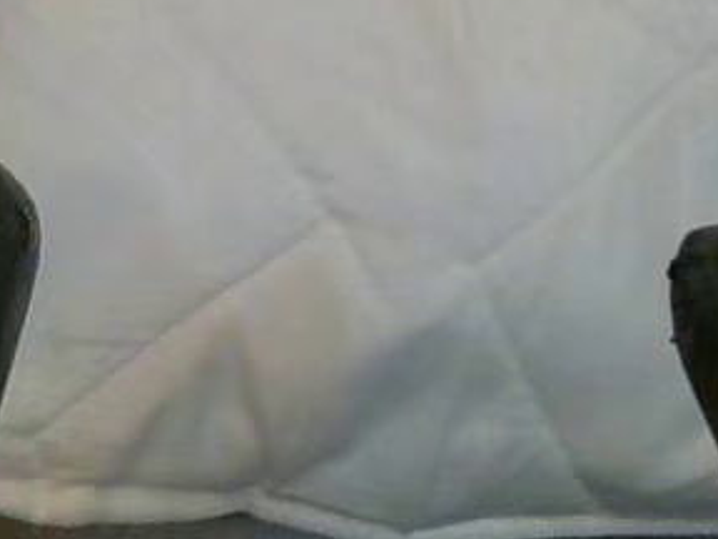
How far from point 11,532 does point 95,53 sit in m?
0.126

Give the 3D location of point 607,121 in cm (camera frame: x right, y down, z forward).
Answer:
(6.4, -3.9, 26.6)

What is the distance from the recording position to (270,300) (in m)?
0.236

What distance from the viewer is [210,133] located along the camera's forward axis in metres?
0.241

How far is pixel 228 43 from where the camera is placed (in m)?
0.253

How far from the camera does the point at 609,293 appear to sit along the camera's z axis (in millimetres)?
257

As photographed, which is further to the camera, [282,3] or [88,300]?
[282,3]

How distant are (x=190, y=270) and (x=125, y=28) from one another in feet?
0.218

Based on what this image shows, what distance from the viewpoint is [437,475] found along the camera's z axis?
0.262 metres

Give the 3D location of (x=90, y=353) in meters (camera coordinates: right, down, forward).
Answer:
(-0.060, 0.019, 0.225)

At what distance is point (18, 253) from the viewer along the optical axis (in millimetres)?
90

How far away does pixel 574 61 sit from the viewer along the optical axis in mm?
272

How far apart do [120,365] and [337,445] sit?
5.7 centimetres

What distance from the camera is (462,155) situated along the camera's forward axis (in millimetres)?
254

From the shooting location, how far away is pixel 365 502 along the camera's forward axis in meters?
0.262

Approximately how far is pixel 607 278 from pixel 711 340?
6.30 inches

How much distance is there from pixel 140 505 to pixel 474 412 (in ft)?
0.271

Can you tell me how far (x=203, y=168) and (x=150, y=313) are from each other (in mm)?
36

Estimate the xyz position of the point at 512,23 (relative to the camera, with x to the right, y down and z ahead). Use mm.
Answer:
(41, -66, 273)
